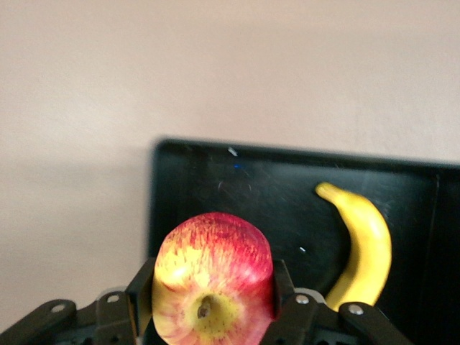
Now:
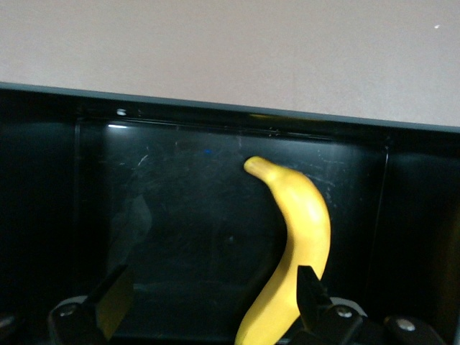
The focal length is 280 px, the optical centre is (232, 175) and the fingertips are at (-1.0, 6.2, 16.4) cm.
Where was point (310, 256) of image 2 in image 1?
[373, 265]
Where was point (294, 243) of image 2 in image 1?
[359, 255]
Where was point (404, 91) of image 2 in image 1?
[451, 129]
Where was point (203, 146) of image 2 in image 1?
[281, 175]
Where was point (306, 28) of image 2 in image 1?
[366, 79]
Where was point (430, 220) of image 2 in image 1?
out of view
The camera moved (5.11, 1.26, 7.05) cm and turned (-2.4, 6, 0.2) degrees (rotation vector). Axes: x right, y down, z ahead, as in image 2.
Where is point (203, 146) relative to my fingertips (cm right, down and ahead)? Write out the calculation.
Same point in image 1: (281, 175)
Lens distortion: small
Without the rotation = (281, 175) rotated by (2.4, -6, -0.2) degrees = (251, 163)
Shift in x = 251 - 203 = 48 px
Pixels from centre = 251 - 232 = 19 px
Depth = (focal length * move right - pixels from centre * move ahead) / shift = (280 * 5.11 - 19 * 7.05) / 48 = (1430.8 - 133.95) / 48 = 1296.85 / 48 = 27.0 cm
Right of the camera = (x - centre x) * depth / focal length = (203 - 232) * 27.0 / 280 = -2.8 cm
Down from the camera = (y - centre y) * depth / focal length = (146 - 175) * 27.0 / 280 = -2.8 cm
From the fingertips = (right, down, depth) - fingertips = (-2.8, -2.8, 27.0) - (-1.0, 6.2, 16.4) = (-1.8, -9.0, 10.6) cm
Between the fingers? no
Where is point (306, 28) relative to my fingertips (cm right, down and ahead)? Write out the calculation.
Same point in image 1: (366, 79)
Lens distortion: small
Without the rotation = (366, 79) rotated by (2.4, -6, -0.2) degrees = (333, 70)
Shift in y = 70 - 28 = 42 px
Pixels from centre = 70 - 175 = -105 px
Depth = (focal length * move down - pixels from centre * move ahead) / shift = (280 * 1.26 - (-105) * 7.05) / 42 = (352.8 - (-740.25)) / 42 = 1093.05 / 42 = 26.0 cm
Right of the camera: about 7.0 cm
Down from the camera: about -13.8 cm
From the fingertips = (right, down, depth) - fingertips = (7.0, -13.8, 26.0) - (-1.0, 6.2, 16.4) = (8.0, -20.0, 9.6) cm
Between the fingers? no
